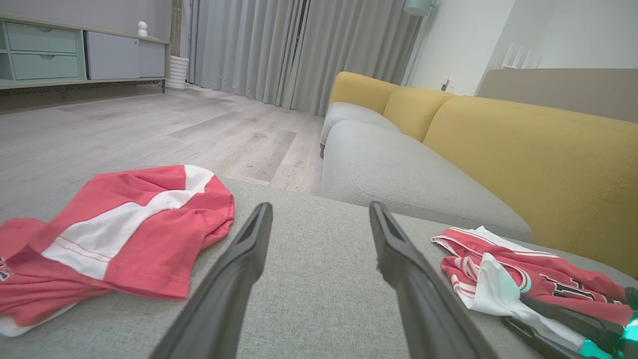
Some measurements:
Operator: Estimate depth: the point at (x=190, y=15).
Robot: 306.8 centimetres
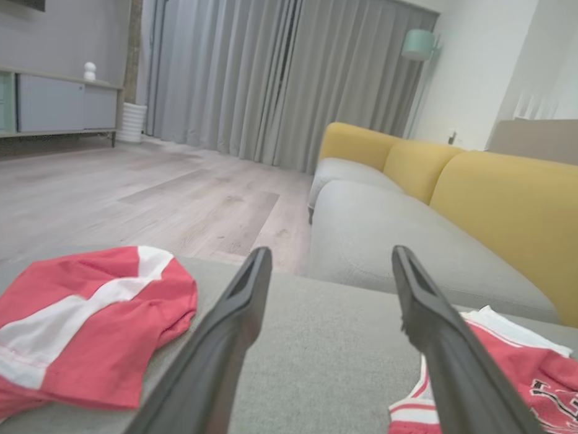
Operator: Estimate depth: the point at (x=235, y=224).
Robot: 164.8 centimetres
